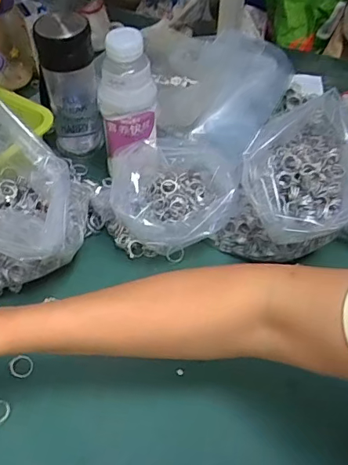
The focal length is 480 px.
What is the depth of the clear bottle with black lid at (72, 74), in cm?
63.0
